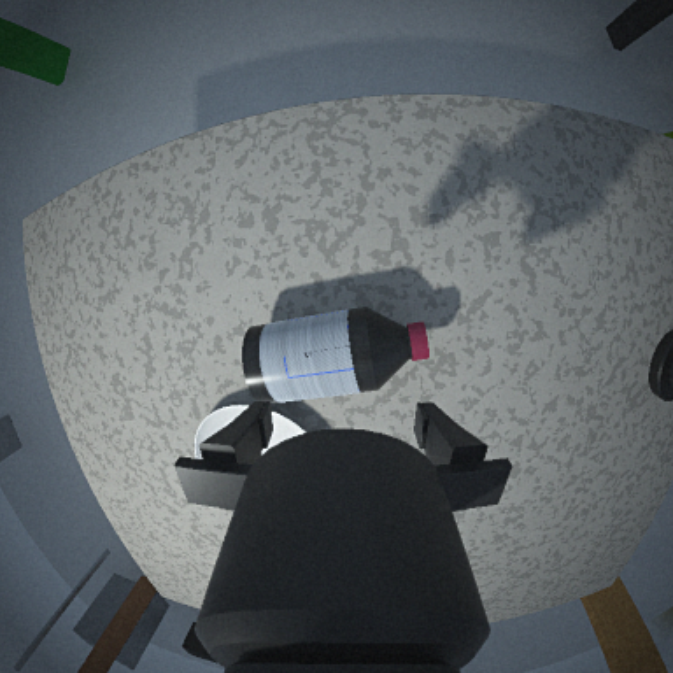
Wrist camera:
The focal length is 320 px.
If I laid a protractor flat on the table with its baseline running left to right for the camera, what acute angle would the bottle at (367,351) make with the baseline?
11°
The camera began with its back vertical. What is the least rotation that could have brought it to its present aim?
74°
